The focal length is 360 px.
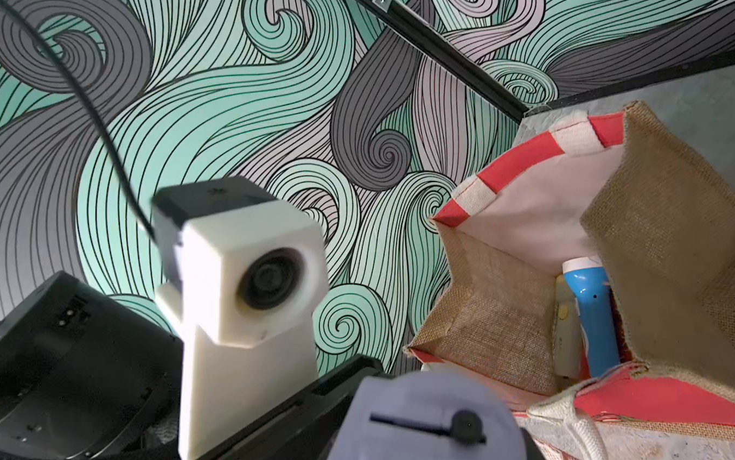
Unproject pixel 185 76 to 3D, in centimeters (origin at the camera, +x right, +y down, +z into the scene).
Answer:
(-26.4, -21.2, 60.2)

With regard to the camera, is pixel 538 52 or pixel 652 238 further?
pixel 538 52

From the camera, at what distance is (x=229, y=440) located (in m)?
0.123

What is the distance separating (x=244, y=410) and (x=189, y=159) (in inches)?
21.86

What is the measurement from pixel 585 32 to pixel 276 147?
51.9cm

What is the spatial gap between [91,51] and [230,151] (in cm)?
19.8

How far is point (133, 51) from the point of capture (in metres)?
0.579

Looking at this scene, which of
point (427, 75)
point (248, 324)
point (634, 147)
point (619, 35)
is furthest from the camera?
point (427, 75)

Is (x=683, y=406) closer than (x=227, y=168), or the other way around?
(x=683, y=406)

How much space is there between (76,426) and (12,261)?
526 mm

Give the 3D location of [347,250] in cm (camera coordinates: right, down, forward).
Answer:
(-3.1, 3.8, 71.0)

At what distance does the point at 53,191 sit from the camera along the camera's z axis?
56.8 cm

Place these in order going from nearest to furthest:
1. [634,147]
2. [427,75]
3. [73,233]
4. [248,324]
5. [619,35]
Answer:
[248,324] → [634,147] → [619,35] → [73,233] → [427,75]

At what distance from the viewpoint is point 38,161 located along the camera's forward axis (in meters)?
0.560

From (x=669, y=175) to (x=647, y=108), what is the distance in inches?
2.10

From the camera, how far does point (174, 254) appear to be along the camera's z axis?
114 mm

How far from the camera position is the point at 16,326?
151 mm

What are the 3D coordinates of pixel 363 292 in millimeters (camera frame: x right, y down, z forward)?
(-3, 116, 728)

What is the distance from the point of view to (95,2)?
0.561 metres

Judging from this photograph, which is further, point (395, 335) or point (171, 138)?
point (395, 335)

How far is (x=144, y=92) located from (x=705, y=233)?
70.2cm

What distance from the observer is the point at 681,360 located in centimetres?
18.0

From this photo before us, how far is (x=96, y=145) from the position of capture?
57.8cm
